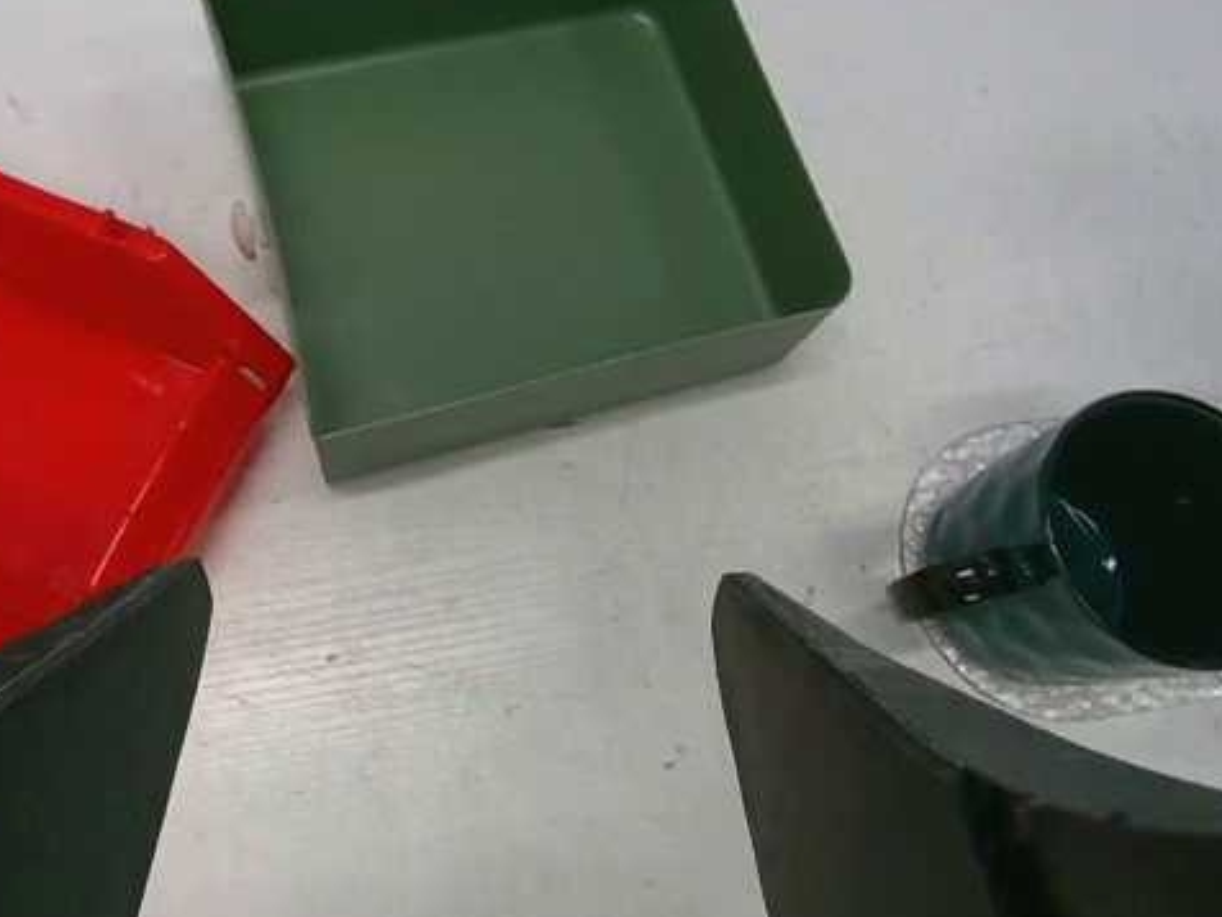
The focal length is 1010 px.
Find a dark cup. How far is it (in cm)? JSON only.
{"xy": [1138, 540], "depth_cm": 36.7}
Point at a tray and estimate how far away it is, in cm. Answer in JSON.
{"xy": [542, 204], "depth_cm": 41.4}
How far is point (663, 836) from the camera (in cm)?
35.0
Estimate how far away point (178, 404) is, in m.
0.374
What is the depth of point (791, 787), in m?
0.110
